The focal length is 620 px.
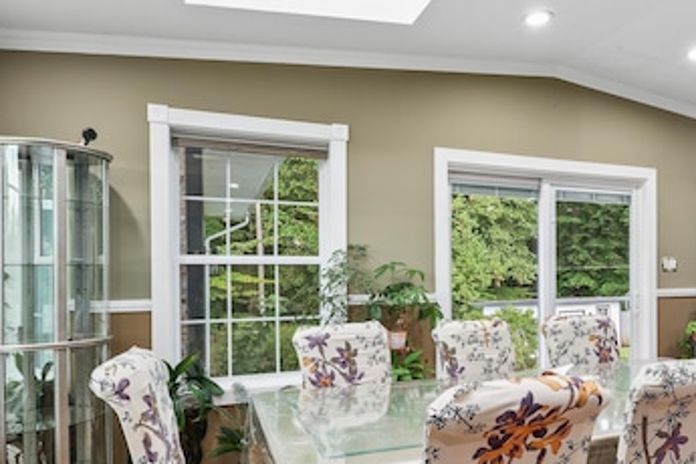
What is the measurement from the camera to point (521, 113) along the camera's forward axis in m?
4.16

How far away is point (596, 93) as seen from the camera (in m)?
4.33

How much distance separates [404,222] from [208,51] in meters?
1.44

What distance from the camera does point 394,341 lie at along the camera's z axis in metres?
3.60

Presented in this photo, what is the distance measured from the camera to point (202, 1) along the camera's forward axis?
10.4 feet

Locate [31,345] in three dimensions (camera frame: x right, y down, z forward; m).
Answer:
(-1.33, 0.50, 2.97)

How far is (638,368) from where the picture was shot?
286 cm

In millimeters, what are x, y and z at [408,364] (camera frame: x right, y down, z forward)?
(357, 755, 3519)

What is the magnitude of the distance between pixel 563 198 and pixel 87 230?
9.84ft

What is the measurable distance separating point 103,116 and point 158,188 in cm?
45

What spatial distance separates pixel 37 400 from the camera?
9.89 ft

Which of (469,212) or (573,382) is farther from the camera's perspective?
(469,212)

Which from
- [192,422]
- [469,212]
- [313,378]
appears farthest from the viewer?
[469,212]

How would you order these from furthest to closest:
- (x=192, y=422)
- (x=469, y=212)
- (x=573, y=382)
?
1. (x=469, y=212)
2. (x=192, y=422)
3. (x=573, y=382)

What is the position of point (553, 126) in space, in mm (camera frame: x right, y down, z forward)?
(1446, -743, 4224)

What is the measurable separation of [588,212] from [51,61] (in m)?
3.42

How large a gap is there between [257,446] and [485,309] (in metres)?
2.37

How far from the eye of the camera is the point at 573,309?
4371mm

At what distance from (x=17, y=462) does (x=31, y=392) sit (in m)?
0.30

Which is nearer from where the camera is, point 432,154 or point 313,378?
point 313,378

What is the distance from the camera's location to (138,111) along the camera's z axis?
11.8 ft

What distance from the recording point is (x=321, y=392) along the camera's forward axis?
265 cm

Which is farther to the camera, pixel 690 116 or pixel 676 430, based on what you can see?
pixel 690 116
